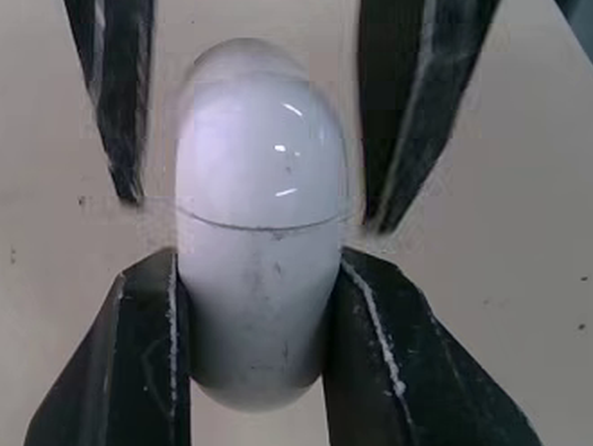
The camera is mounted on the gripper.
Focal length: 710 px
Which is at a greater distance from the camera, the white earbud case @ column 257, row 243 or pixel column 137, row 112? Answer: Pixel column 137, row 112 is the more distant one.
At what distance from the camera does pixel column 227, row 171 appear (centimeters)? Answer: Somewhere near 7.6 centimeters.
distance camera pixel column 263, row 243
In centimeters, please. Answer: Looks like 7.5 centimeters.
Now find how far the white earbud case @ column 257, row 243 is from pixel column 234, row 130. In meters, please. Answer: 0.013 meters or so.
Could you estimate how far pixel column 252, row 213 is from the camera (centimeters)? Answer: I'd say 7.4 centimeters.
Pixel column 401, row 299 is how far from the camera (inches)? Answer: That's 3.1 inches.
